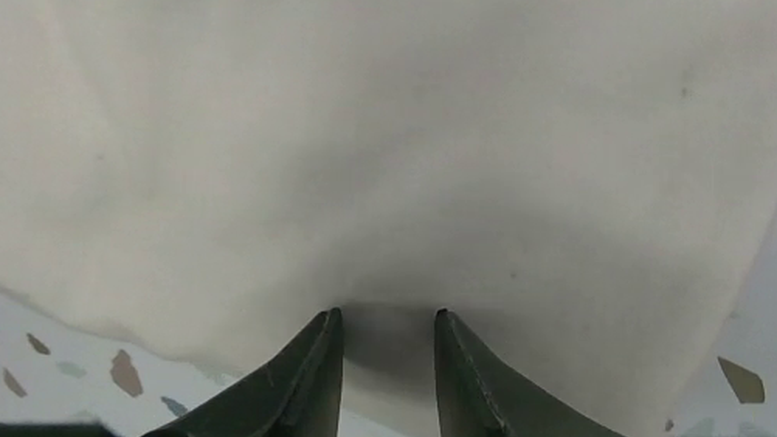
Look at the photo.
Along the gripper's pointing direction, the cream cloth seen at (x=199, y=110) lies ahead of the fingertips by 1.3 inches.
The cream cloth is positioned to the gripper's left.
